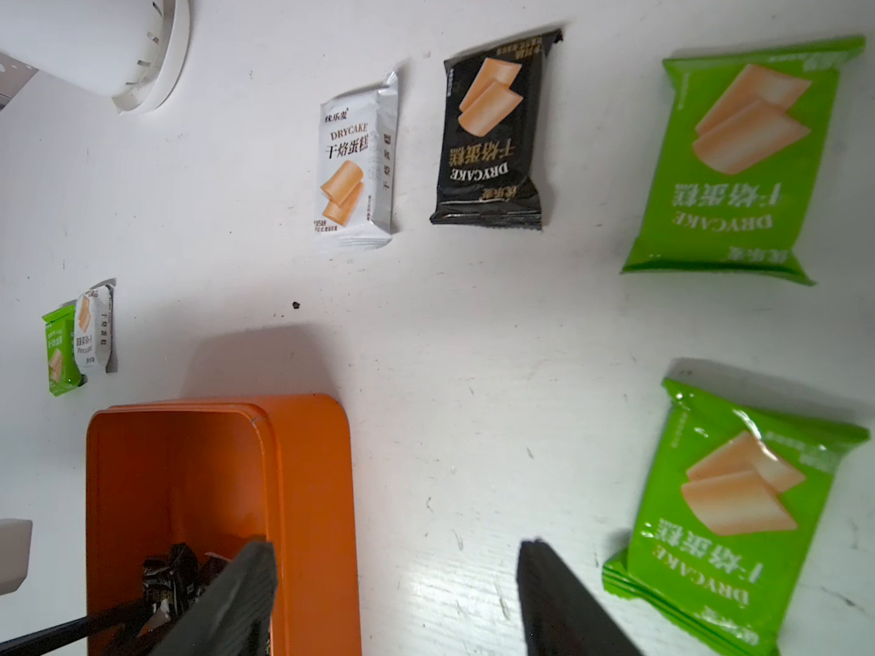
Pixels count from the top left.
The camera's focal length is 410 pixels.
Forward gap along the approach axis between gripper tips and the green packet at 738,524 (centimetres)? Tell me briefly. Approximately 3.1 cm.
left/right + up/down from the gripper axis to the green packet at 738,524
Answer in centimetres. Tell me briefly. It's 11.2 cm right and 2.5 cm down.
